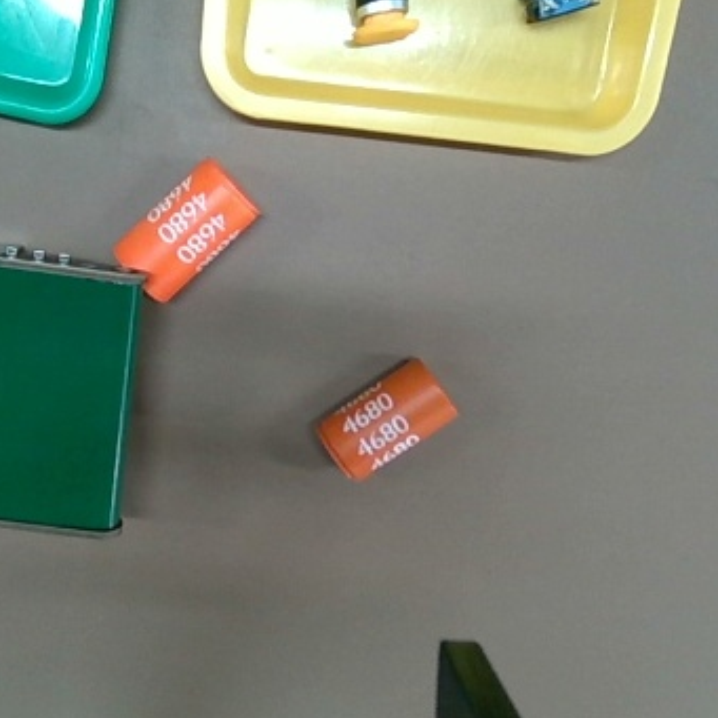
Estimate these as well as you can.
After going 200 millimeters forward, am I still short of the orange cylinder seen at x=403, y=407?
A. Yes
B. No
A. Yes
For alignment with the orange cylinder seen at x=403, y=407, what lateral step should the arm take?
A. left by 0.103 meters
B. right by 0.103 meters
B. right by 0.103 meters
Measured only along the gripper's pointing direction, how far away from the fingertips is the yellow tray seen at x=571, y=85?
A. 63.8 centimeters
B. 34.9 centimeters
B. 34.9 centimeters
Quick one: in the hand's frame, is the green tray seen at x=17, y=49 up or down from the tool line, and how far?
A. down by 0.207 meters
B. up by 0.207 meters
B. up by 0.207 meters
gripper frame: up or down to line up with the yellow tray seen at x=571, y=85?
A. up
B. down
A. up
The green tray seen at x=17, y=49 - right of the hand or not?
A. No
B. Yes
A. No
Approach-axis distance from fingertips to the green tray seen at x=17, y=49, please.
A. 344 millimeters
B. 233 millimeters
A. 344 millimeters
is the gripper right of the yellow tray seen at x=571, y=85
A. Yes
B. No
B. No
